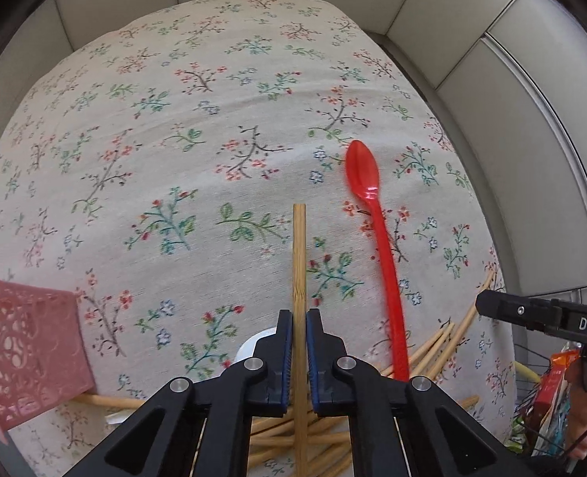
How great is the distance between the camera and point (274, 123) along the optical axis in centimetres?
17.8

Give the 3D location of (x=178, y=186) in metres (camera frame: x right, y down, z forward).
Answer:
(-0.079, -0.037, 0.151)

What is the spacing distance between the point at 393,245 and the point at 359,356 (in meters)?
0.081

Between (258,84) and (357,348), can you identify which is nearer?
(357,348)

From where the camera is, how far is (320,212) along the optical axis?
16.1 centimetres

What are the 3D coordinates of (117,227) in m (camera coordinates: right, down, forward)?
(-0.122, -0.010, 0.135)

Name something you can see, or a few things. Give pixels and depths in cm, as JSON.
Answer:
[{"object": "tabletop", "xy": [182, 136], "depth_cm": 16.4}]

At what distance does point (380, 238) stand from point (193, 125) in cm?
16.7

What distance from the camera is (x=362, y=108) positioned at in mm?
200

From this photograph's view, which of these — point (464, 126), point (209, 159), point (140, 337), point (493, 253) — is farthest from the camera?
point (464, 126)

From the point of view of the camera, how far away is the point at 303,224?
0.145m

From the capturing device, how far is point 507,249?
0.529 metres

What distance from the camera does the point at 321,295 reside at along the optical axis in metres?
0.147

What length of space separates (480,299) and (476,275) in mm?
50

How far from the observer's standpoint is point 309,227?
15.7 centimetres

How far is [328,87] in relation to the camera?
20.1cm

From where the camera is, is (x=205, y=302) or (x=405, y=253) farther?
(x=405, y=253)

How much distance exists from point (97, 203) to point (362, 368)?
198mm
